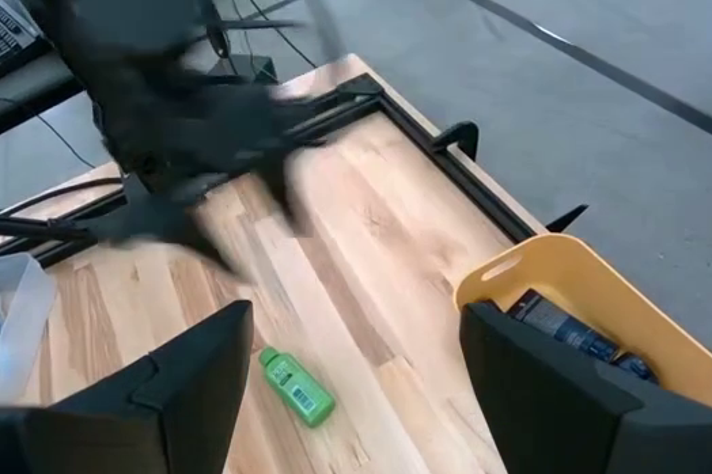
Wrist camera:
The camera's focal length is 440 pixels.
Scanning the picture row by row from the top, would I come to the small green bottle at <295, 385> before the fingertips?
no

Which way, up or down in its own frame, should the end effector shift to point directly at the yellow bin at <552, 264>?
down

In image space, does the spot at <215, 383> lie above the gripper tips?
no

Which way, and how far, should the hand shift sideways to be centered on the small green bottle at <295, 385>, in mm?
left: 33 mm

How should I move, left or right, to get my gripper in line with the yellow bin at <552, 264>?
right

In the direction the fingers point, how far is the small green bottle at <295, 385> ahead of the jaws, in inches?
11.2 in

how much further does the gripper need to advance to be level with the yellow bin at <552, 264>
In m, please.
0.333 m

